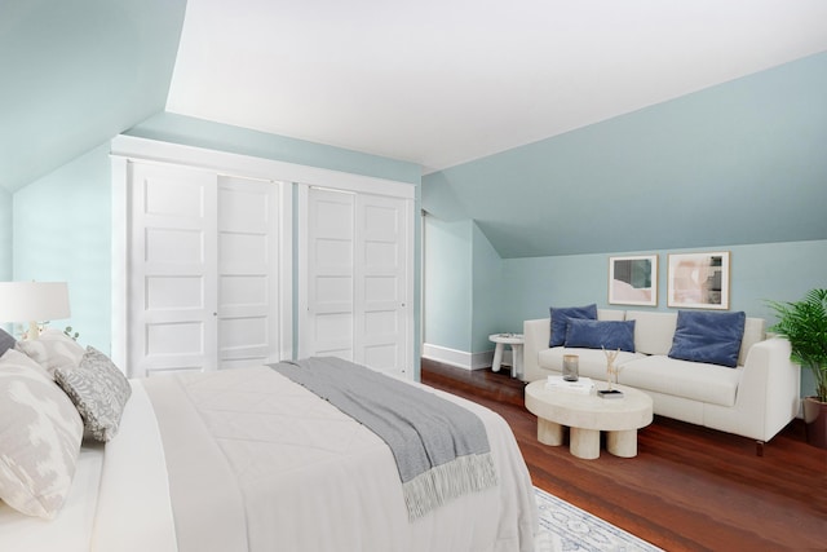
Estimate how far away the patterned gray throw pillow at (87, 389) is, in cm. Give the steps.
Opposite edges: (65, 367), (105, 443)
Physical size: about 30.6 cm
Apparent size = sqrt((105 - 65)^2 + (443 - 367)^2) = 86 px
Focal length: about 420 px
Distance = focal length * physical size / apparent size = 420 * 30.6 / 86 = 149.4 cm
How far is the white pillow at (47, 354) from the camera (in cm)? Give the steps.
Opposite edges: (17, 345), (85, 351)
Physical size: about 28.2 cm
Apparent size = sqrt((85 - 17)^2 + (351 - 345)^2) = 68 px
Distance = focal length * physical size / apparent size = 420 * 28.2 / 68 = 174.2 cm
